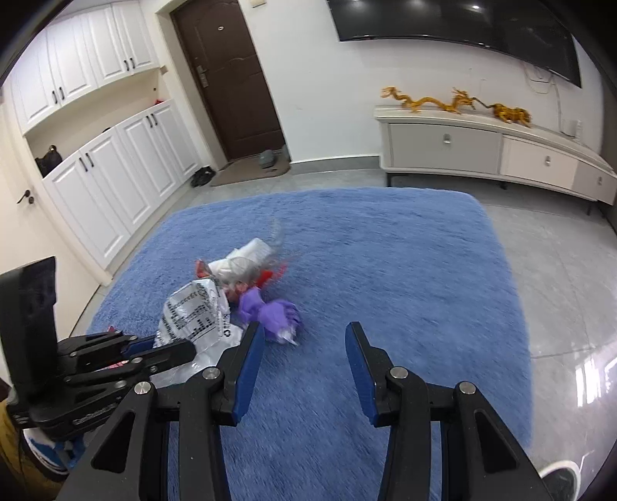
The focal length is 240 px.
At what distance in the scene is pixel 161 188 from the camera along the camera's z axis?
65.61 inches

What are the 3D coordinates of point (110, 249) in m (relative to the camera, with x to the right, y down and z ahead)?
(-1.392, -0.131, 1.273)

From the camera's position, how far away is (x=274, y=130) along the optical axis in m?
1.86

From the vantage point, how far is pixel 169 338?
0.16 meters

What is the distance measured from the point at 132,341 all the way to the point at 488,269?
1.047 feet

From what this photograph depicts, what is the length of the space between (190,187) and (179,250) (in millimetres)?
2014

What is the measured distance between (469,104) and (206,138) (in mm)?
2147

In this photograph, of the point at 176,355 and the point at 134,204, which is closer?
the point at 176,355

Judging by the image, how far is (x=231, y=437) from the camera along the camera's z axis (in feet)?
0.46

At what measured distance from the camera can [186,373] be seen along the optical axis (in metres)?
0.15

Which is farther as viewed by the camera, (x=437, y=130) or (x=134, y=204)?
(x=134, y=204)

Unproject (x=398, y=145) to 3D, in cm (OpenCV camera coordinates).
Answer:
(42.8, -56.1, 92.5)

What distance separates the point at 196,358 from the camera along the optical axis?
0.16 meters

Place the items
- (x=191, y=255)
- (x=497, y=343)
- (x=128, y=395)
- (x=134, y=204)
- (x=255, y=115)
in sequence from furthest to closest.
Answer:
(x=255, y=115)
(x=134, y=204)
(x=191, y=255)
(x=497, y=343)
(x=128, y=395)

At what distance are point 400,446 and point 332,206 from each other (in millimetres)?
288

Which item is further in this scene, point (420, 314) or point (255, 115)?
point (255, 115)

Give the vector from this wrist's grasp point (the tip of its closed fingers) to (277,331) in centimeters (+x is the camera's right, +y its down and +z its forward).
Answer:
(-2.1, 0.9, 3.6)

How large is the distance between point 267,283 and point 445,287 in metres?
0.17

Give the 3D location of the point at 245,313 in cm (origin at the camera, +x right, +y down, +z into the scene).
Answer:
(-4.9, 3.7, 18.8)

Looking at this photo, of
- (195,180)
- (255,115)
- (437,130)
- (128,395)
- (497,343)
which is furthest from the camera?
(195,180)

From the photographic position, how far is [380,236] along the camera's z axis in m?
0.24

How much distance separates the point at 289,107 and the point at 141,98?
5.022 feet

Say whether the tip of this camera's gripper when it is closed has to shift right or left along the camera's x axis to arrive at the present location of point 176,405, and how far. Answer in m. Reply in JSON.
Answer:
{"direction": "left", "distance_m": 0.043}

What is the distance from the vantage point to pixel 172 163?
1.72 metres

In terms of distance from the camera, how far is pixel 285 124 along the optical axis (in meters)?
1.28

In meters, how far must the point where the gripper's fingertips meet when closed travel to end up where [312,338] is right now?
0.06

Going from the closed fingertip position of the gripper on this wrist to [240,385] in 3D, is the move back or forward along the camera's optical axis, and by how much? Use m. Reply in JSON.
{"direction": "back", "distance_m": 0.057}
